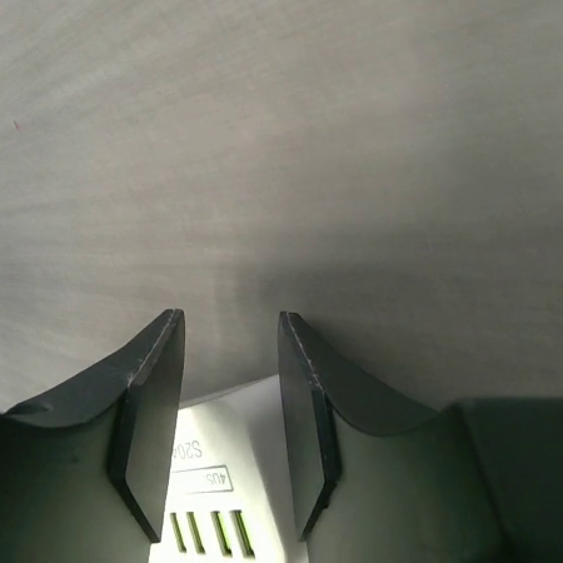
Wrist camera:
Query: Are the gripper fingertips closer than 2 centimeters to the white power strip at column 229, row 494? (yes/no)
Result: no
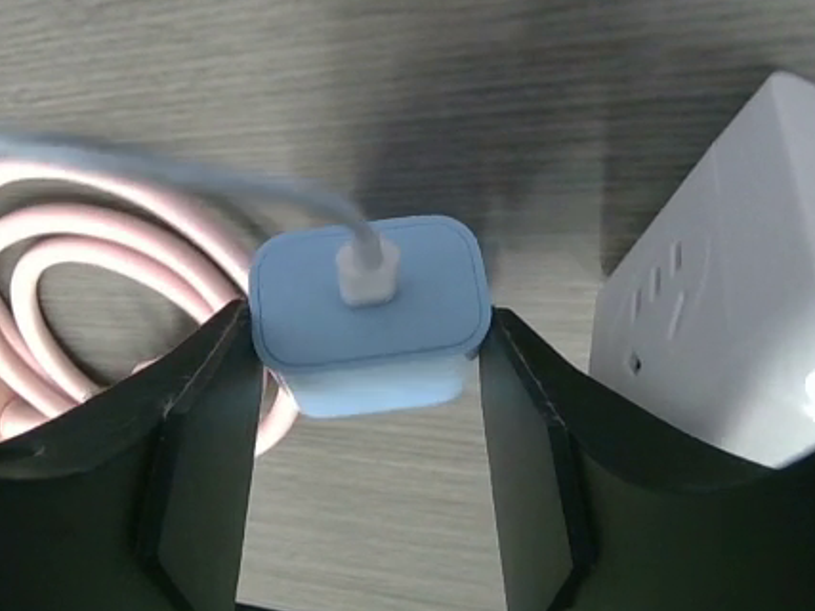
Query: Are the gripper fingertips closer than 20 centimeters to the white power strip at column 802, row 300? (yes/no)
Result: yes
